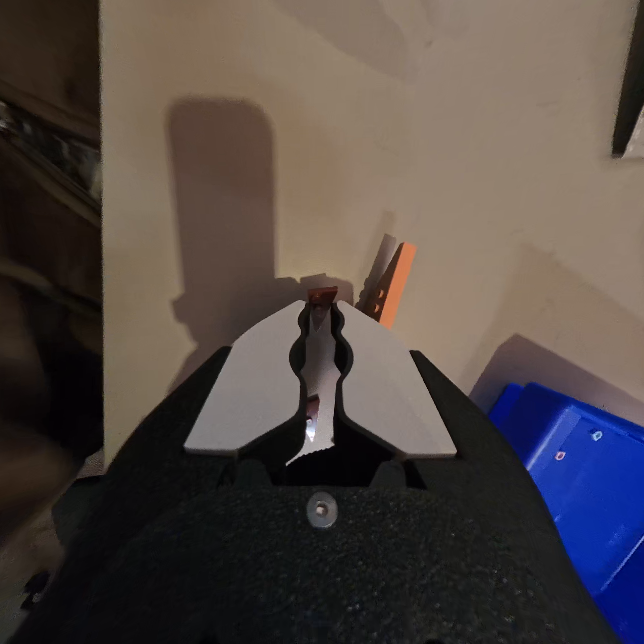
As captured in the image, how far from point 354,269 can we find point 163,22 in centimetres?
13.8

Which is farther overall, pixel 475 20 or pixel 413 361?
pixel 475 20

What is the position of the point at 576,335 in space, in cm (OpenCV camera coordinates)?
(18.8, 1.0, 20.0)

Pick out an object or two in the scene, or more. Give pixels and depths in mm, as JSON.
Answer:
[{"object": "longer orange-brown wedge plate", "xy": [397, 282], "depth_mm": 140}]

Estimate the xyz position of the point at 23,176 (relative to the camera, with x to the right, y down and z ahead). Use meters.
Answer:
(-0.133, -0.065, 0.120)

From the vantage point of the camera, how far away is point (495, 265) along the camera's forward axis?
0.571ft

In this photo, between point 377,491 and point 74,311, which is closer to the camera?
point 377,491

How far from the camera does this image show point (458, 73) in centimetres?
14.2

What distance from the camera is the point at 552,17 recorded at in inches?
5.65

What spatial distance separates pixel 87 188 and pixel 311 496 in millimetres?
174

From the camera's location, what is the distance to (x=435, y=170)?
0.502ft

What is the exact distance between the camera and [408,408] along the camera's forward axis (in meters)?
0.07

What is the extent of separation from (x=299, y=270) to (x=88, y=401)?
152 mm

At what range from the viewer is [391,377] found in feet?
0.28

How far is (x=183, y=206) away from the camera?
5.33 inches

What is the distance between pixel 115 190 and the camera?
0.422 ft

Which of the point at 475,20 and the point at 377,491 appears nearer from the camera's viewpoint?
the point at 377,491

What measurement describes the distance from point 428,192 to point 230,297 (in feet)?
0.42
